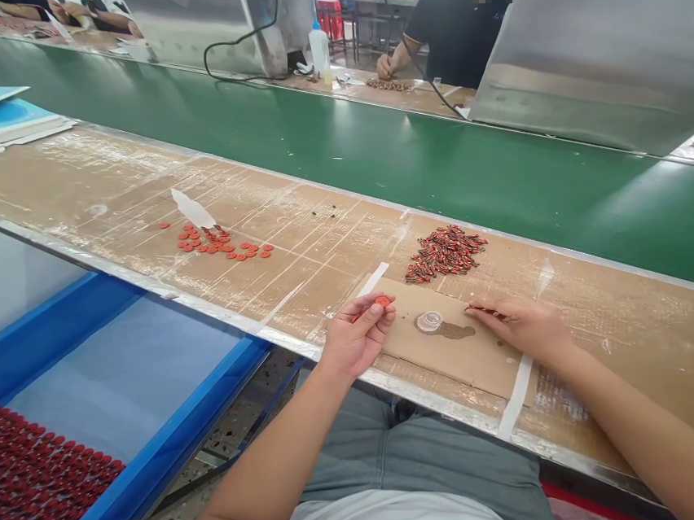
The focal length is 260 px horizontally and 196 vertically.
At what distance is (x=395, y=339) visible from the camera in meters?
0.354

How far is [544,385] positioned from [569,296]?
0.202 metres

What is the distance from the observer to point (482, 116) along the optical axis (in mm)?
810

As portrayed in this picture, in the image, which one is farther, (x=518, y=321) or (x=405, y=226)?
(x=405, y=226)

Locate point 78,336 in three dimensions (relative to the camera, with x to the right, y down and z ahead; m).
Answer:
(-0.628, 0.244, 0.674)

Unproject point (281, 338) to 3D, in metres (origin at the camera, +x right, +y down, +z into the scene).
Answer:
(-0.094, 0.154, 0.376)

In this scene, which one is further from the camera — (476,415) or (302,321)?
(302,321)

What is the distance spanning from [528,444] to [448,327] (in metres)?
0.199

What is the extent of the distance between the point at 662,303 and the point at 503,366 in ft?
1.115

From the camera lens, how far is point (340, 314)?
0.341 metres

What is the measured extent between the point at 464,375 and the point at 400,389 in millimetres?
89

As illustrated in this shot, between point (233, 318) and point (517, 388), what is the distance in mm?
428

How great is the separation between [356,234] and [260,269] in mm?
196

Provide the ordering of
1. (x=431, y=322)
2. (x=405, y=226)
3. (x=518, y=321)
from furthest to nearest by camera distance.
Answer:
(x=405, y=226), (x=431, y=322), (x=518, y=321)

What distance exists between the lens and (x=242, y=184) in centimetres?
65.2

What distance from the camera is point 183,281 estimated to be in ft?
1.553

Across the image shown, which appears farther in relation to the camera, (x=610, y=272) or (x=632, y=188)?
(x=632, y=188)

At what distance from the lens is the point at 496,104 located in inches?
30.21

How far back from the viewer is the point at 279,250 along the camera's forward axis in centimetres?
50.1

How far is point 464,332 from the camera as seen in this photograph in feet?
1.144

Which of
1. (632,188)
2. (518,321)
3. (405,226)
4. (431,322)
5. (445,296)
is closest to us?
(518,321)

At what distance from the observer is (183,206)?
1.661ft

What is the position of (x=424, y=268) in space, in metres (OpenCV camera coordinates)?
(0.138, 0.021, 0.437)
